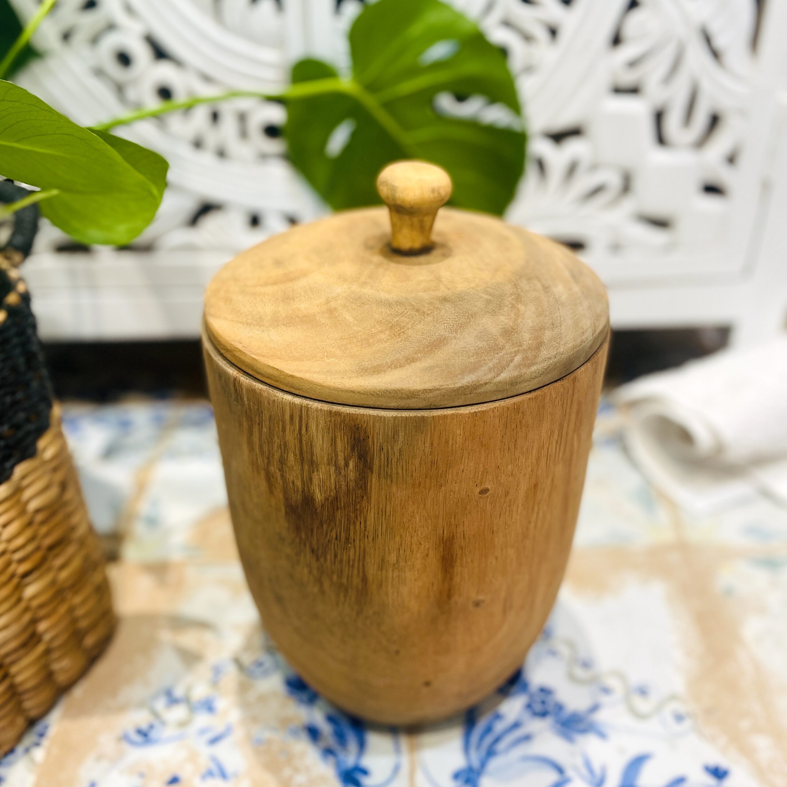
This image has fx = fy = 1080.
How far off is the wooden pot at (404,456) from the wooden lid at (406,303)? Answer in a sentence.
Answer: The segment joining the wooden lid at (406,303) and the wooden pot at (404,456) has a length of 7.1 cm.
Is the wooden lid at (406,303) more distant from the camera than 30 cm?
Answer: yes
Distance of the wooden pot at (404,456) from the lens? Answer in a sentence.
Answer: The camera depth at the wooden pot at (404,456) is 45.0 cm.
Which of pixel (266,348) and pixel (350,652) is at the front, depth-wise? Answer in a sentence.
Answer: From the camera's viewpoint, the closer of pixel (266,348) and pixel (350,652) is pixel (266,348).
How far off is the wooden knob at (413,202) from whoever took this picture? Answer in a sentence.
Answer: The wooden knob at (413,202) lies at roughly 49.0 cm from the camera.
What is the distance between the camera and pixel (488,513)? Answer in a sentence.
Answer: From the viewpoint of this photo, pixel (488,513) is 47.6 cm away.
